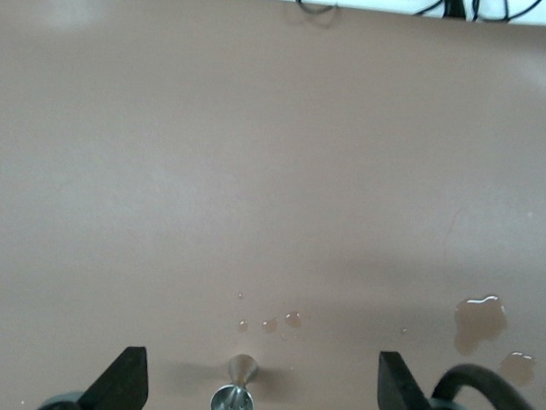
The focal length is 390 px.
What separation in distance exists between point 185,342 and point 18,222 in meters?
0.288

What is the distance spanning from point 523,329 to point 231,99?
528 millimetres

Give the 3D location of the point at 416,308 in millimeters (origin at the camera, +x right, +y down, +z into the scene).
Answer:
(203, 146, 543)

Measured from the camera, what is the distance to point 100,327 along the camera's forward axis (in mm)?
550

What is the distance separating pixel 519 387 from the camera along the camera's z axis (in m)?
0.534

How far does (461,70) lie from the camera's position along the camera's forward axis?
0.560 metres

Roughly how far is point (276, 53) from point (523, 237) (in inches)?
17.33

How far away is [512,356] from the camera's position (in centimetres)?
53.6

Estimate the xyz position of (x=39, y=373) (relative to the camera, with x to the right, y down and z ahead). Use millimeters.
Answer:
(-327, 237, 548)

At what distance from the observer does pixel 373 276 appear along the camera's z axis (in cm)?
54.6

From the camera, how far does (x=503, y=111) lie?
21.87 inches

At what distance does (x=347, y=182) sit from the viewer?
21.83 inches

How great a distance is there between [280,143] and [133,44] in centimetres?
25.3

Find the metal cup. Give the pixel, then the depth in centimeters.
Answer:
(234, 398), 44.9 centimeters

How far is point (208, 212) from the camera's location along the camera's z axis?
0.556 metres
